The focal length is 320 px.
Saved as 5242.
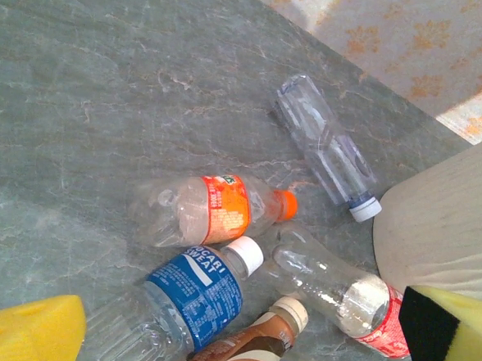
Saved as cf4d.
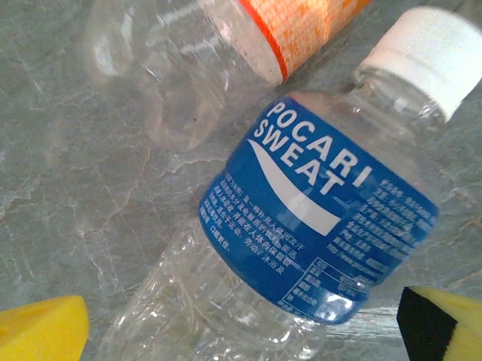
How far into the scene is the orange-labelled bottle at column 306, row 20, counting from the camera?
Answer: 3.6 inches.
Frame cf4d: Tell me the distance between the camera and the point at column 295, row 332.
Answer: 3.7 inches.
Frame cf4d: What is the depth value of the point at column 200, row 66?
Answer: 3.7 inches.
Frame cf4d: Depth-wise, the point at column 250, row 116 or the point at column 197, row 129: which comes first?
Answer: The point at column 197, row 129.
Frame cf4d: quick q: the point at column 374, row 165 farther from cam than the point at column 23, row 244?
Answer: Nope.
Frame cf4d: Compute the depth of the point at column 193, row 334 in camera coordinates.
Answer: 4.0 inches.
